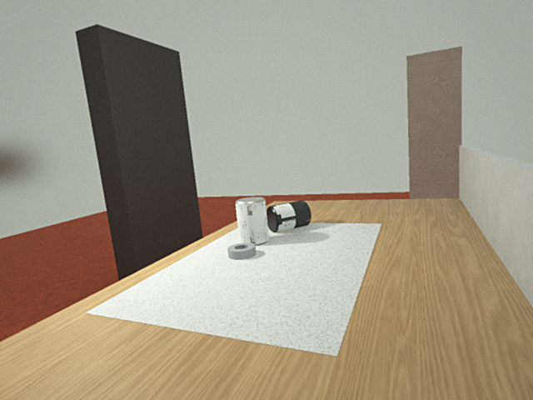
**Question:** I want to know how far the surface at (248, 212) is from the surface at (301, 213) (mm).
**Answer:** 178 millimeters.

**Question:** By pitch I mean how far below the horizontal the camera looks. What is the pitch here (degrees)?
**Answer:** 10 deg.

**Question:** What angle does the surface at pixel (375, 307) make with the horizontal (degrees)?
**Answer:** 0 deg.

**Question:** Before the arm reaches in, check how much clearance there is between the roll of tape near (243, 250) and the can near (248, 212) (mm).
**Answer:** 28 millimeters.

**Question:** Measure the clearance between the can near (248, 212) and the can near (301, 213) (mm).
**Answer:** 37 millimeters.

